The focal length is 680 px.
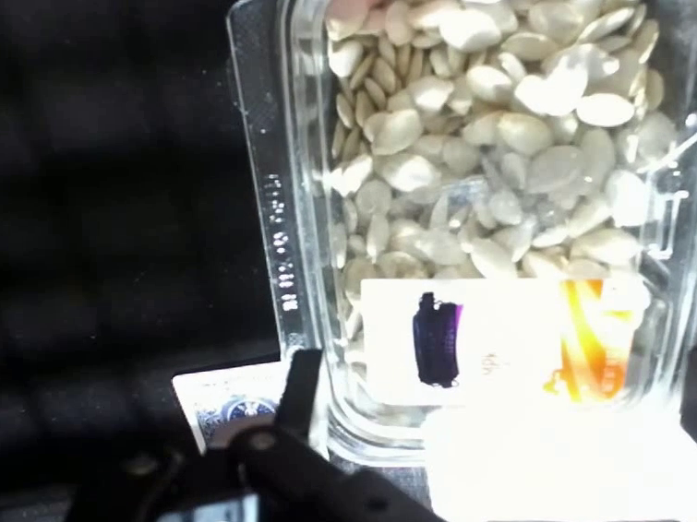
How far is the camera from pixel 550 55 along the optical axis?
8.37 inches

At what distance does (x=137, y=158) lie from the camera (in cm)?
28.5

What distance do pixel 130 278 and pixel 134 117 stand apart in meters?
0.073

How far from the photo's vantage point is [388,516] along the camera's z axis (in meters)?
0.087

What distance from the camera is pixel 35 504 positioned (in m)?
0.372

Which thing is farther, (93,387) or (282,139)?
(93,387)

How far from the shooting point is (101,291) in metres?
0.313

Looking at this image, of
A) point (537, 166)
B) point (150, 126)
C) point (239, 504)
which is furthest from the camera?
point (150, 126)

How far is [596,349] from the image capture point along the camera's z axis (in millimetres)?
237

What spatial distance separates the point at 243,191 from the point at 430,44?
0.346 feet

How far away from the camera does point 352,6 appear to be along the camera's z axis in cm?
21.7

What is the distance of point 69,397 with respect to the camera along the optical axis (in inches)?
13.37

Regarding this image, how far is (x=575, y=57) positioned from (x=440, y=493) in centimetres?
22.6

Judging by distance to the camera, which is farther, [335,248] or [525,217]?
[335,248]

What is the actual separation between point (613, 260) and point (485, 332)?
0.052 meters

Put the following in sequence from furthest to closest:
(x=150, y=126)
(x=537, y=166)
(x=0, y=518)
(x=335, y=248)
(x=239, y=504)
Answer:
(x=0, y=518)
(x=150, y=126)
(x=335, y=248)
(x=537, y=166)
(x=239, y=504)

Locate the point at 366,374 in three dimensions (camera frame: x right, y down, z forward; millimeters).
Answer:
(7, 43, 256)

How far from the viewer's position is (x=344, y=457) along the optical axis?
289mm

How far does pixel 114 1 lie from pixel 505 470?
270 mm

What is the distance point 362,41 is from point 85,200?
143 millimetres

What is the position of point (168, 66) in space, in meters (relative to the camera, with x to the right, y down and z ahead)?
(-0.069, -0.075, 0.269)

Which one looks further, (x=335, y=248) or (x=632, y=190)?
(x=335, y=248)

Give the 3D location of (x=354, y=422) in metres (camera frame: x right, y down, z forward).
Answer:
(0.003, 0.065, 0.270)
